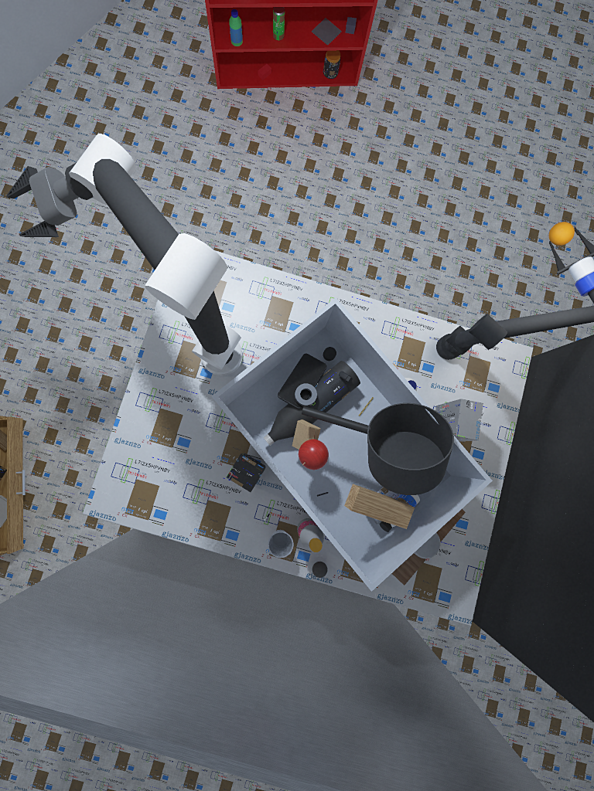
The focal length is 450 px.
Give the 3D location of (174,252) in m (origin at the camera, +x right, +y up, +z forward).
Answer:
(-0.187, 0.218, 0.687)

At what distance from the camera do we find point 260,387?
4.340 feet

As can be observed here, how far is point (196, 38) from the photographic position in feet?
7.821

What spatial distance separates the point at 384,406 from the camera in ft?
4.391

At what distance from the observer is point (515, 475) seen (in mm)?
1388

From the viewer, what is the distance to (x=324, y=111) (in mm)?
2376

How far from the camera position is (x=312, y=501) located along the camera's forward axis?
4.235ft

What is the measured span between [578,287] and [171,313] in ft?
3.799

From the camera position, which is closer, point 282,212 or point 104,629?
point 104,629

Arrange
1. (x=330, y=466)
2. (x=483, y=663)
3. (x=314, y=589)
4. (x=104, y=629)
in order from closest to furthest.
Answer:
1. (x=104, y=629)
2. (x=330, y=466)
3. (x=314, y=589)
4. (x=483, y=663)

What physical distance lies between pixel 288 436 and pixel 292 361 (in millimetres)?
234

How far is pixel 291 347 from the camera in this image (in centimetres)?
124.5

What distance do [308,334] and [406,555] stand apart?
627mm

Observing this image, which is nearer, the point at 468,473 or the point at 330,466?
the point at 468,473

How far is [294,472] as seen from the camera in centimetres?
129.8

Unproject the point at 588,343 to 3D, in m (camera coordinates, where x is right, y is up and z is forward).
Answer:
(0.794, 0.142, 1.224)

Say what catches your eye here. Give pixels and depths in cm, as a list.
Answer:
- ball (319, 569): 123.1 cm
- bottle (310, 534): 111.2 cm

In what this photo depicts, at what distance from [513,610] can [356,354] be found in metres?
0.811
